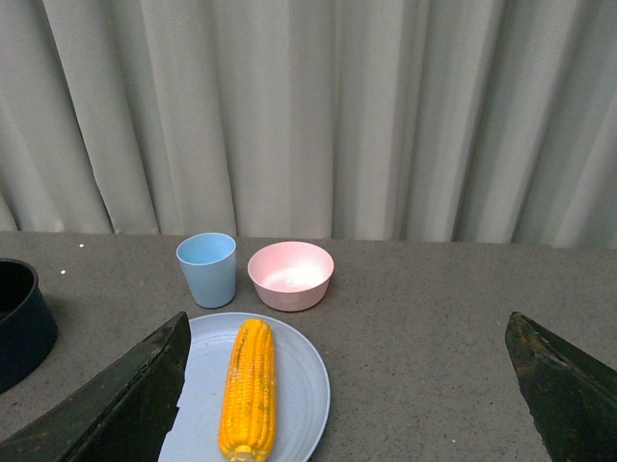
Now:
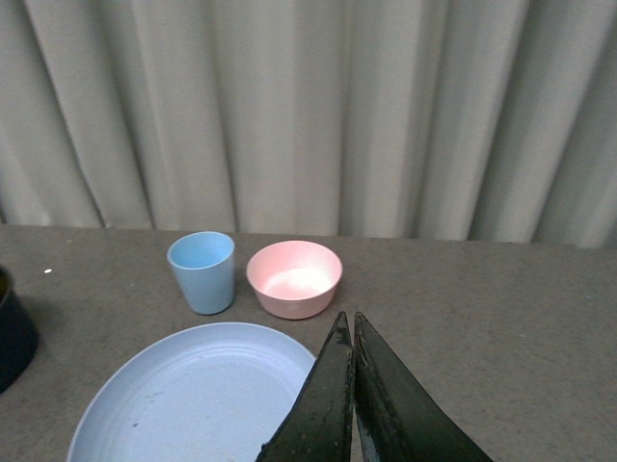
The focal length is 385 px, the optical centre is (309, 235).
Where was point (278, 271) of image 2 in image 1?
[275, 270]
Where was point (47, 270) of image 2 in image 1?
[62, 272]
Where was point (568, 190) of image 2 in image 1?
[542, 193]
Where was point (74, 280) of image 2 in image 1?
[87, 280]
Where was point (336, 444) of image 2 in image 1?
on the gripper
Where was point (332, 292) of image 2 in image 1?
[325, 286]
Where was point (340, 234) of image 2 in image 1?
[333, 237]
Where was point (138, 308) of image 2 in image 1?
[147, 303]
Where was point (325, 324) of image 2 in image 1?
[319, 316]
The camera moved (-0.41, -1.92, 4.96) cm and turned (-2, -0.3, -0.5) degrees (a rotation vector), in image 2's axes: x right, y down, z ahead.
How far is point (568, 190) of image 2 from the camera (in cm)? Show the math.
In image 1: (542, 193)
Lens distortion: small
Corrected for the turn = (542, 193) rotated by (2, 0.3, 0.5) degrees = (546, 181)
Parallax in x = 546 - 568 = -22 px
Pixels from centre = 546 - 309 = 237 px
Depth = (focal length * move right - pixels from centre * move ahead) / parallax = (385 * (-0.41) - 237 * 4.96) / (-22) = (-157.85 - 1175.52) / (-22) = -1333.37 / (-22) = 60.6 cm
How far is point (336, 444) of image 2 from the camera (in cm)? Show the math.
In image 1: it moves with the camera, so can't triangulate
Estimated depth: about 6.0 cm
